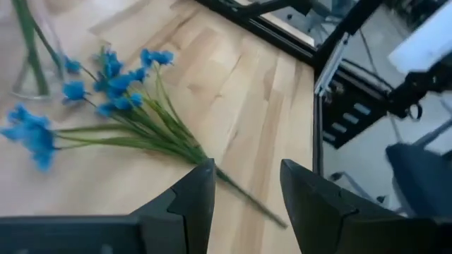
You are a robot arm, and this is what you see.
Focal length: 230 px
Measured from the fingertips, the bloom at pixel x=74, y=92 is 23.1 centimeters away.
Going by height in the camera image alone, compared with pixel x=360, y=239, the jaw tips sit higher.
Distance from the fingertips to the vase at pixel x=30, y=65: 25.3 centimeters.
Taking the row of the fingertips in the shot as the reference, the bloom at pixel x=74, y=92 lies above it.
